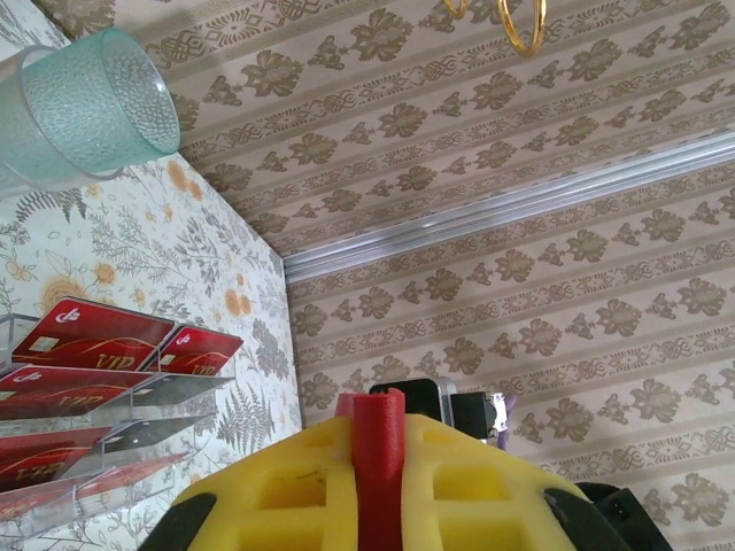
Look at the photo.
### Which would the camera see as farther away: the surface at (30, 463) or the surface at (666, 84)?
The surface at (666, 84).

### Q: distance between the surface at (30, 463) and the surface at (701, 109)?
95.7 cm.

### distance from camera to the surface at (701, 109)?
73.4 cm.

### Report the depth value at the surface at (288, 293).
92.3 cm.

### At what distance from the camera does the surface at (319, 180) appear?
71.9 cm.

### Please report the distance between the lens and the surface at (565, 157).
78.9 cm.

### Can you tell how far the surface at (134, 458) is from the camera?
35.4 cm.

